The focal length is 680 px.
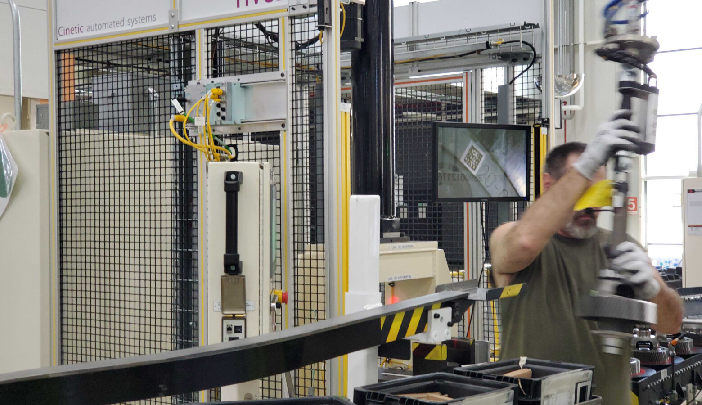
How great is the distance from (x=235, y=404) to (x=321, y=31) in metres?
2.03

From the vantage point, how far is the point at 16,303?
3697mm

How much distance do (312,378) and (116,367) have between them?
2.36 metres

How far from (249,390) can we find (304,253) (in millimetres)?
716

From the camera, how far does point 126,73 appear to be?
3.71m

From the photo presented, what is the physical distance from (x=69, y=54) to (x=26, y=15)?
4692 millimetres

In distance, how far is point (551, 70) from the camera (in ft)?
14.0

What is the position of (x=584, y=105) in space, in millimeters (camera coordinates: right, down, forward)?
(2584, -1079, 7535)

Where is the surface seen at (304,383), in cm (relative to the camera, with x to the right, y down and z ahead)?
(-23, 92, 344)

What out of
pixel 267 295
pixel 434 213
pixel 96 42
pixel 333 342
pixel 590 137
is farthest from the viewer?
pixel 590 137

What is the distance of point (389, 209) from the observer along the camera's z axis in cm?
367

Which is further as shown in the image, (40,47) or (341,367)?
(40,47)

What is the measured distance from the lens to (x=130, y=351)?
12.0ft

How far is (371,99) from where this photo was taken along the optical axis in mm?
3580

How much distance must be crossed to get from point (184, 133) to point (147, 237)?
0.71 meters

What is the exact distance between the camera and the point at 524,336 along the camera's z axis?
7.27 ft

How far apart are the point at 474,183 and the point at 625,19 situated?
2.53 metres

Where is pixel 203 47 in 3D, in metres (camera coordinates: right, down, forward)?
(-0.72, -0.76, 3.33)

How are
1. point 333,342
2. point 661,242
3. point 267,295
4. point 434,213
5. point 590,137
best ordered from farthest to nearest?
point 661,242
point 590,137
point 434,213
point 267,295
point 333,342

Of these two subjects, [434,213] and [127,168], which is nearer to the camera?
[127,168]

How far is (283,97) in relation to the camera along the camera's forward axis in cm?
313

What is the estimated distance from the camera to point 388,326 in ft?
5.19
